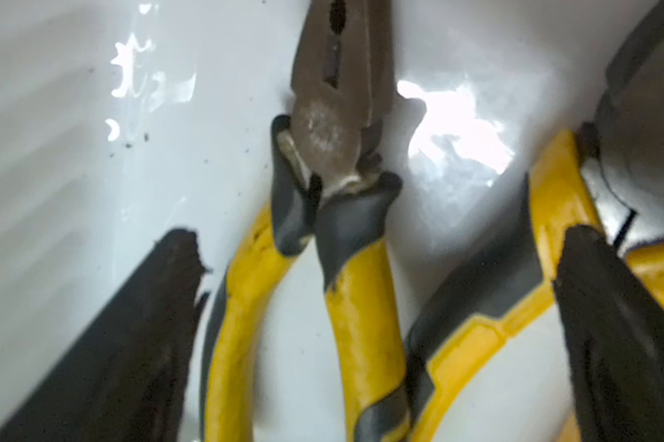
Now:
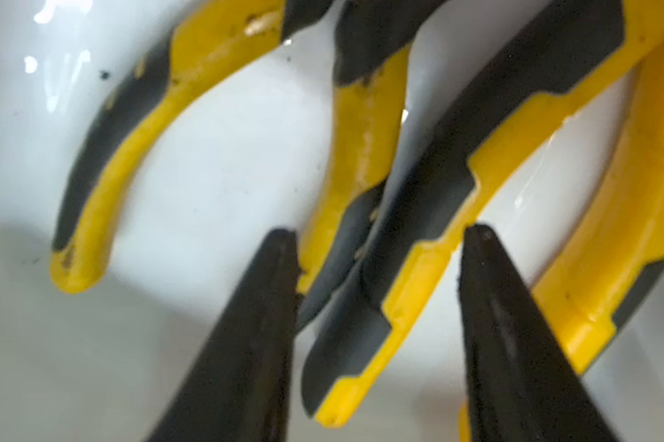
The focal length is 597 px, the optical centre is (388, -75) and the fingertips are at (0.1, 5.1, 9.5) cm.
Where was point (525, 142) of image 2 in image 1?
[472, 357]
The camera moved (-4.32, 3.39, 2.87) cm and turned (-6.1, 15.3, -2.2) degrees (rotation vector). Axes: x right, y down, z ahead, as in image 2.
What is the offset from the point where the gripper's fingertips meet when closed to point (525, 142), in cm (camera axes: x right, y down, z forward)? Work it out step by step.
Match in image 1: (472, 357)
Lens distortion: small
With the camera's turn undone = (472, 357) rotated by (6.1, -15.3, 2.2) degrees = (297, 267)
Shift in x = 297 - 525 = -228 px
Pixels from centre = 297 - 388 = -91 px
Depth = (focal length * move right - pixels from centre * move ahead) / shift = (597 * (-4.32) - (-91) * 2.87) / (-228) = (-2579.04 - (-261.17)) / (-228) = -2317.87 / (-228) = 10.2 cm
Right of the camera: about 2.3 cm
Down from the camera: about 3.5 cm
Offset = (right, down, depth) - fingertips = (2.3, 3.5, 10.2) - (0.1, 5.1, 9.5) = (2.2, -1.6, 0.7) cm
Is that point where the fingertips would close? maybe
